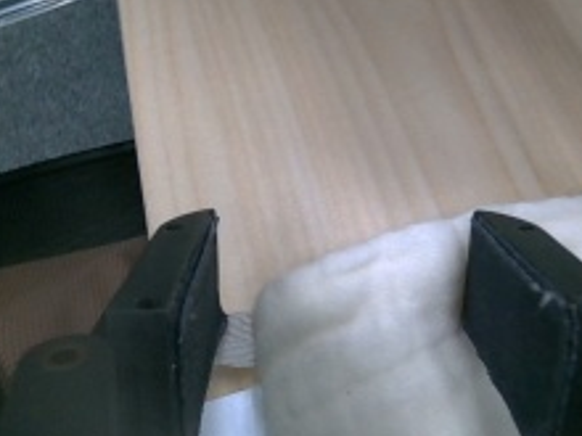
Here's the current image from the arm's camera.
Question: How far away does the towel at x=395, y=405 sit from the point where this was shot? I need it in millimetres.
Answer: 107

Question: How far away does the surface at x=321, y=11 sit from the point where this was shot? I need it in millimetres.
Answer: 152

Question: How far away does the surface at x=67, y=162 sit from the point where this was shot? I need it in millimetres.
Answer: 339

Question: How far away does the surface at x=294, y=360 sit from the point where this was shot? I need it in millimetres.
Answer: 114

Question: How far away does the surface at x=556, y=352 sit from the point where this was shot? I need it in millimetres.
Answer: 69

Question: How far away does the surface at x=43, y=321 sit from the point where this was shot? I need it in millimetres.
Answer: 223

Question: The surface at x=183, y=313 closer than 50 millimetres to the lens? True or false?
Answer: false

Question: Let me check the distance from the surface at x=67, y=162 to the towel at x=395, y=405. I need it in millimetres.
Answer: 286

